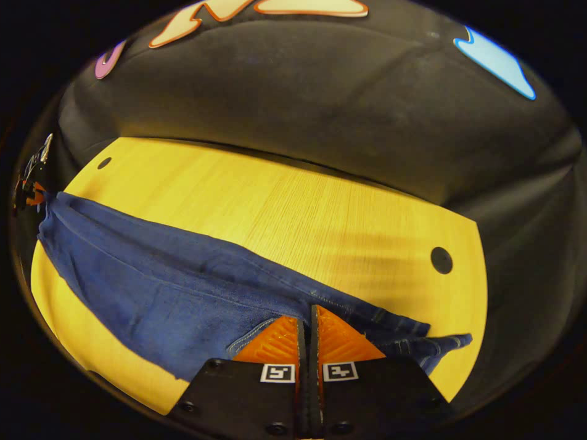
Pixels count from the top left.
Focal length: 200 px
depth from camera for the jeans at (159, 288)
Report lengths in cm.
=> 17.8 cm
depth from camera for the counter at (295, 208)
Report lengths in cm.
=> 25.9 cm
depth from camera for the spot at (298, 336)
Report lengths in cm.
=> 9.7 cm
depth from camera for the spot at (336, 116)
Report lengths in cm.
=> 18.9 cm
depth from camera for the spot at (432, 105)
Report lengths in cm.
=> 13.0 cm
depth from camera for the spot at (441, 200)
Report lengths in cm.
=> 27.0 cm
